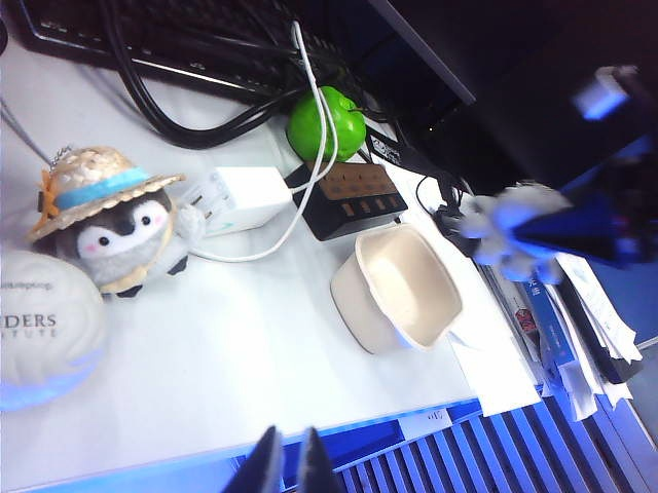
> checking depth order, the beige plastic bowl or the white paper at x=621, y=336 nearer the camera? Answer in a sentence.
The beige plastic bowl is closer to the camera.
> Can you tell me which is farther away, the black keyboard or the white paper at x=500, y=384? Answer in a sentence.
The white paper is more distant.
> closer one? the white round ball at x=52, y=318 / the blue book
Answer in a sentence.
The white round ball is closer to the camera.
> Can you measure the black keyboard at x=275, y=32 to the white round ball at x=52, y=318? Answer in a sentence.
The distance is about 415 mm.
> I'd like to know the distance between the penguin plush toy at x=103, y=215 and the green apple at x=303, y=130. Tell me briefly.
Approximately 294 mm.
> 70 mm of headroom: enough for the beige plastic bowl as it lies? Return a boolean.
true
